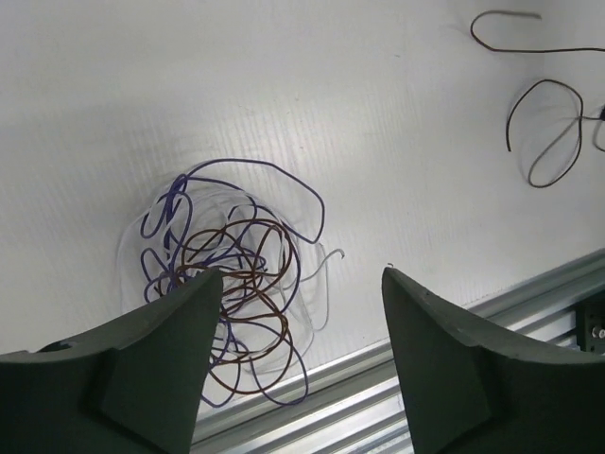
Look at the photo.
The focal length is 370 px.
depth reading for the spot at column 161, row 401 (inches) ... 3.4
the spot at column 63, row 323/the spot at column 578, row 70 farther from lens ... spot at column 578, row 70
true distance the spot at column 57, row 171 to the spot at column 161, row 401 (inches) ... 7.7
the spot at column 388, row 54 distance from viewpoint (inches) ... 10.6
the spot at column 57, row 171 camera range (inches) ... 8.9
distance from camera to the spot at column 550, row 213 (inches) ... 13.5
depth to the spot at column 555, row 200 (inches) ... 13.4
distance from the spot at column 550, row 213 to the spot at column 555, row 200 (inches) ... 0.5
